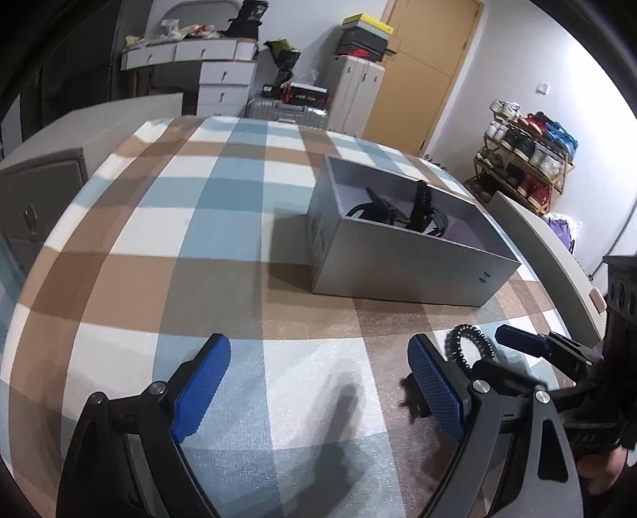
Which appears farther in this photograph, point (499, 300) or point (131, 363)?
point (499, 300)

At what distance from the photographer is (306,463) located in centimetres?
9.4

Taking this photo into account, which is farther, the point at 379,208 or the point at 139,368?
the point at 379,208

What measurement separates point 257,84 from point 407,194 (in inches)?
75.86

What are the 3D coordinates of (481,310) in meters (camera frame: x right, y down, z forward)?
(0.166, 0.039, 0.208)

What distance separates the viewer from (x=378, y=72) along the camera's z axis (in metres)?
1.161

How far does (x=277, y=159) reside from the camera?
310 millimetres

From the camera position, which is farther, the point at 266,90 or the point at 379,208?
the point at 266,90

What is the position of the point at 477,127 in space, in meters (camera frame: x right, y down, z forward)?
(1.377, -1.266, 1.527)

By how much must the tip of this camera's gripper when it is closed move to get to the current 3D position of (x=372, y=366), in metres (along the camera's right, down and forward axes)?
(0.033, 0.024, 0.011)

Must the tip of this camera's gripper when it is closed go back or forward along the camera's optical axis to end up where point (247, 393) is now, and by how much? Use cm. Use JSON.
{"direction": "back", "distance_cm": 1.8}

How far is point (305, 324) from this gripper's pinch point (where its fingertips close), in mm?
22

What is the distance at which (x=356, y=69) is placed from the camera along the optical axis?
113.8 centimetres

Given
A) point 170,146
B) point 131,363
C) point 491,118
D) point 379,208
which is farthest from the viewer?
point 491,118

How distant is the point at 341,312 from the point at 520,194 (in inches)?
61.50

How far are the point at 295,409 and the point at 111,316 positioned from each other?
0.411 ft

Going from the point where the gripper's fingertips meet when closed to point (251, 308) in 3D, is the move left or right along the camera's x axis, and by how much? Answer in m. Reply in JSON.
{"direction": "left", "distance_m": 0.042}

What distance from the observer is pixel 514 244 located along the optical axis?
378 millimetres

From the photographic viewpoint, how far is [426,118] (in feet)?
6.213

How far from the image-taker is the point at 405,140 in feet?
6.862

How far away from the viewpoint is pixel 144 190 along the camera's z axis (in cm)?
19.7

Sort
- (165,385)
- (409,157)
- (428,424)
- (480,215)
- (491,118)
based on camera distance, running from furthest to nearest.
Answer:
(491,118) → (409,157) → (480,215) → (428,424) → (165,385)

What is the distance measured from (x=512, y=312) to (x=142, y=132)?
1.955ft

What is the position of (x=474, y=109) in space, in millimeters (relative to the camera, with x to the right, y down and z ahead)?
(1396, -1469, 1506)

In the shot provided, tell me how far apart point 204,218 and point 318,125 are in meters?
1.338

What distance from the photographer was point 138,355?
0.104m

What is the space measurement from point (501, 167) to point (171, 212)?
1809mm
